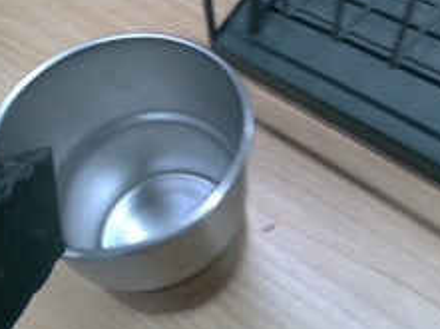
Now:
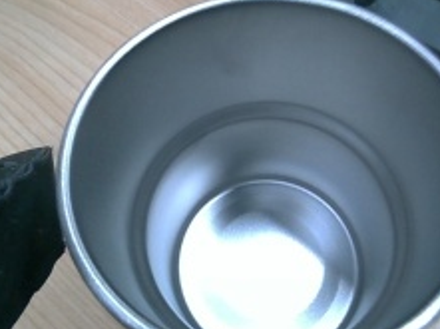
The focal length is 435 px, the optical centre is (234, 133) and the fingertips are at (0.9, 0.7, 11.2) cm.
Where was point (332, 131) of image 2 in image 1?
[207, 131]
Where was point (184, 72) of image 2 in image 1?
[83, 90]
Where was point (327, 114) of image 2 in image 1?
[201, 118]
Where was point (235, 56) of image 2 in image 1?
[121, 79]
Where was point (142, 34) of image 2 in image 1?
[46, 66]
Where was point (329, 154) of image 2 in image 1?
[209, 148]
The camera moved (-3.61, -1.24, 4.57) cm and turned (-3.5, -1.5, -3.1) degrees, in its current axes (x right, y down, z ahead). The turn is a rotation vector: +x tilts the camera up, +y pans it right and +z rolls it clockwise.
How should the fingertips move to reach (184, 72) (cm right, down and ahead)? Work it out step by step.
In image 1: (83, 90)
Lens distortion: small
With the camera's turn undone = (83, 90) rotated by (3.5, 1.5, 3.1) degrees = (98, 56)
Disparity in x = 98 - 184 = -86 px
Pixels from centre = 98 - 234 = -136 px
Depth = (focal length * move right - pixels from centre * move ahead) / disparity = (435 * (-3.61) - (-136) * 4.57) / (-86) = (-1570.35 - (-621.52)) / (-86) = -948.83 / (-86) = 11.0 cm
Right of the camera = (x - centre x) * depth / focal length = (184 - 234) * 11.0 / 435 = -1.3 cm
Down from the camera = (y - centre y) * depth / focal length = (72 - 133) * 11.0 / 435 = -1.5 cm
From the fingertips = (right, down, depth) - fingertips = (-1.3, -1.5, 11.0) - (0.9, 0.7, 11.2) = (-2.2, -2.2, -0.2) cm
Between the fingers? no
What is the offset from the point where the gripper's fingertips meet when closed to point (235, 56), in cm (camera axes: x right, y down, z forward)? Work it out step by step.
In image 1: (121, 79)
Lens distortion: small
With the camera's turn undone = (121, 79) rotated by (3.5, 1.5, 3.1) degrees = (136, 46)
Disparity in x = 136 - 235 = -99 px
Pixels from centre = 136 - 234 = -98 px
Depth = (focal length * move right - pixels from centre * move ahead) / disparity = (435 * (-3.61) - (-98) * 4.57) / (-99) = (-1570.35 - (-447.86)) / (-99) = -1122.49 / (-99) = 11.3 cm
Right of the camera = (x - centre x) * depth / focal length = (235 - 234) * 11.3 / 435 = 0.0 cm
Down from the camera = (y - centre y) * depth / focal length = (56 - 133) * 11.3 / 435 = -2.0 cm
From the fingertips = (right, down, depth) - fingertips = (0.0, -2.0, 11.3) - (0.9, 0.7, 11.2) = (-0.9, -2.7, 0.1) cm
Between the fingers? no
